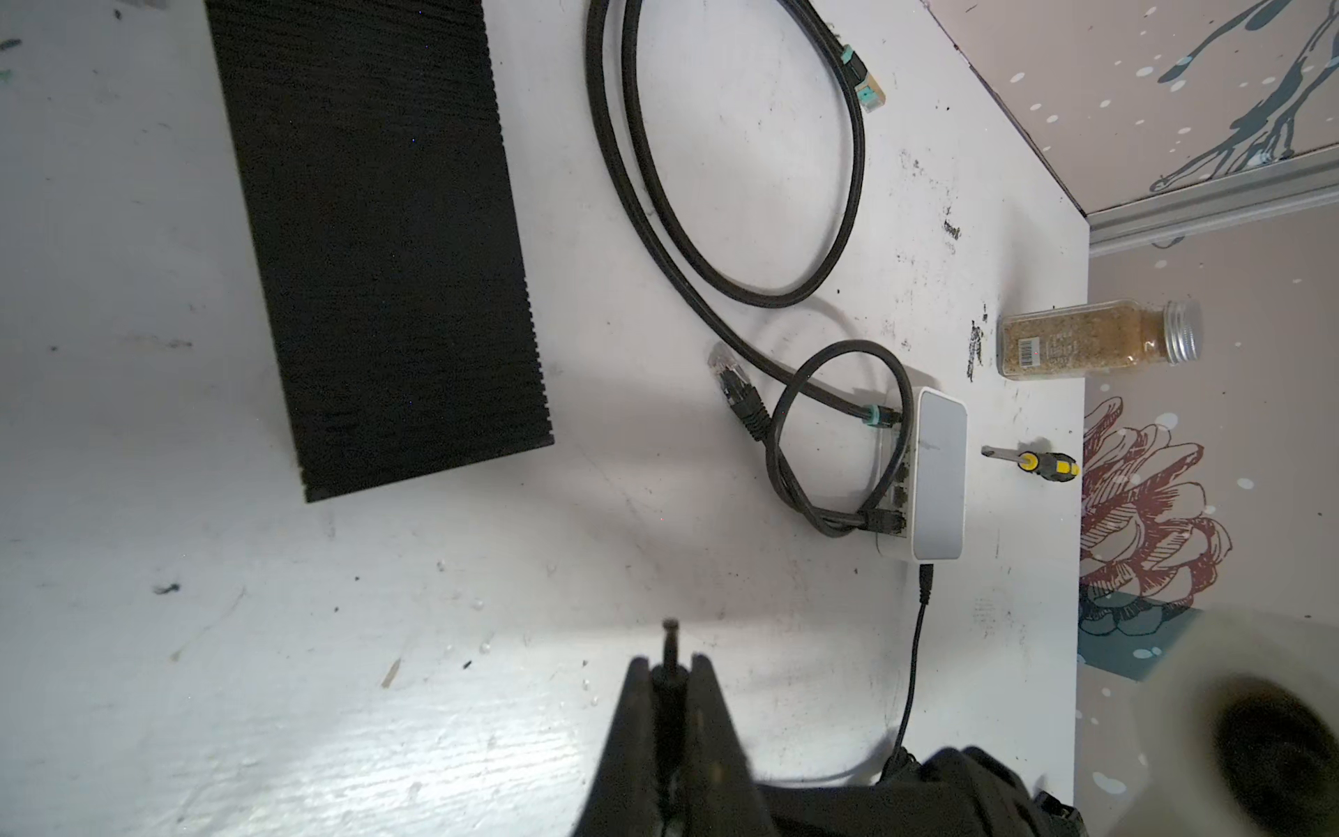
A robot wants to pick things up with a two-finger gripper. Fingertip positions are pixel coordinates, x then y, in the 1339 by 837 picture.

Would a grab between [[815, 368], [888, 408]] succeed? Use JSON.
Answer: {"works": false, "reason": "too_narrow"}

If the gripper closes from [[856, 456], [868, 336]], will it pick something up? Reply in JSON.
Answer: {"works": true}

